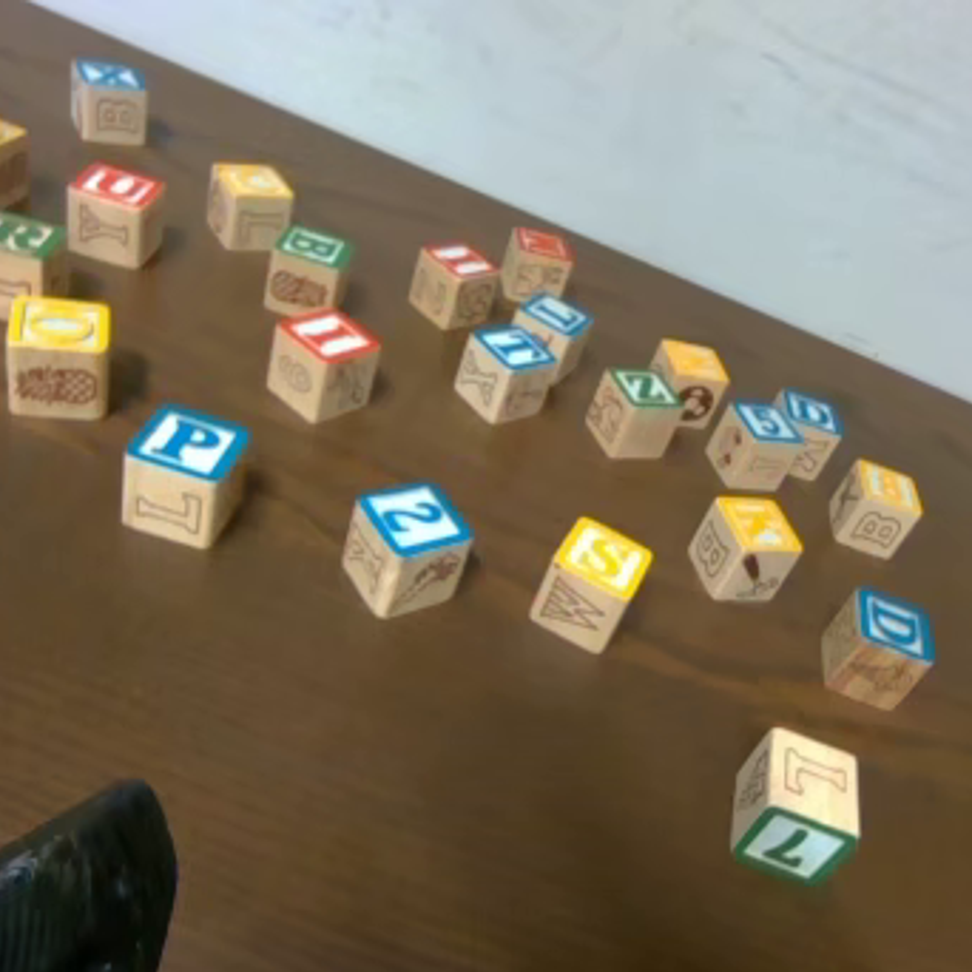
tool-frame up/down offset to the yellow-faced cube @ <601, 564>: down by 3 inches
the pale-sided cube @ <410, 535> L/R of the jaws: left
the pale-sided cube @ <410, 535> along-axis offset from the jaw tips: 8 inches
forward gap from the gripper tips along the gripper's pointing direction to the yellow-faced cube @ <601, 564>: 8 inches
